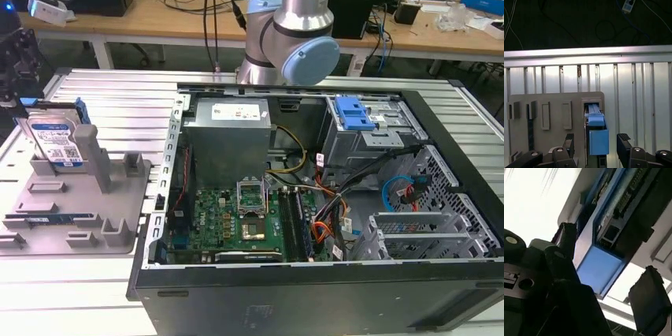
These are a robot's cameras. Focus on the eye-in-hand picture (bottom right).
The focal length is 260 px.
How far is the ribbed counter at (x=520, y=177) from me, looking through this camera (centimetres)? Answer: The ribbed counter at (x=520, y=177) sits about 27.7 cm away.
Between the ribbed counter at (x=520, y=177) and pixel (x=642, y=309), what's the distance (centimetres)? Answer: It comes to 20.4 cm.
Is pixel (x=526, y=273) more in the foreground than pixel (x=612, y=307)? Answer: Yes.
What is the direct line distance between pixel (x=612, y=307) and pixel (x=526, y=273) (centimetres)? Answer: 26.9 cm
what depth is pixel (x=557, y=219) at
Use centimetres. Answer: Close to 29.6 cm.
Work out how far pixel (x=558, y=299) is from pixel (x=512, y=216). Use centimetres. Answer: Close to 22.8 cm.
